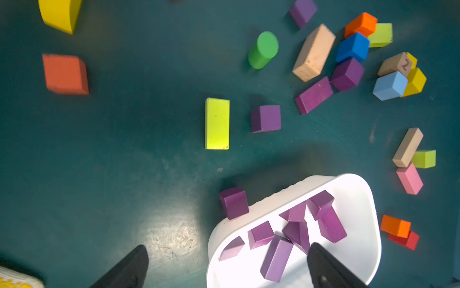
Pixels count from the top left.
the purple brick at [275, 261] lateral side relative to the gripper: right
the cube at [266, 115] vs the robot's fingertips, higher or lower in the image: higher
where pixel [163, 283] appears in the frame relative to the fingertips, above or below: below
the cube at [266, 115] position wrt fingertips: 5.0 cm right / 3.8 cm up / 14.3 cm forward
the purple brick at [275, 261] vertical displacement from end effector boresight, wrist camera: 15.2 cm down
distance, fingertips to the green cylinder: 20.6 cm
